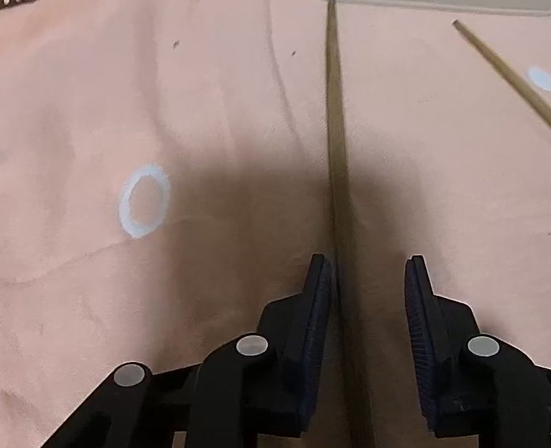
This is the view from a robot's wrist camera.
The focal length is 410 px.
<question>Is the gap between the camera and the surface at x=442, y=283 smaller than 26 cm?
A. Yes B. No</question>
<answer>A.</answer>
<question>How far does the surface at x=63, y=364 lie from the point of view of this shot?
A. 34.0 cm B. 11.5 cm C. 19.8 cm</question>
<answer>B.</answer>
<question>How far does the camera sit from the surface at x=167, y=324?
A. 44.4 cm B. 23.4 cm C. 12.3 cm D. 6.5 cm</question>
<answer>C.</answer>
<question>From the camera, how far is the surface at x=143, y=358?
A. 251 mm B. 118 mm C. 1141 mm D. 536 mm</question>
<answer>B.</answer>
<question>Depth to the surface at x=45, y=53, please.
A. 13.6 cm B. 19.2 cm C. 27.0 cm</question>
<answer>B.</answer>
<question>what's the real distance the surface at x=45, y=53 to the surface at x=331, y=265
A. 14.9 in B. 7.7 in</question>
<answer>B.</answer>
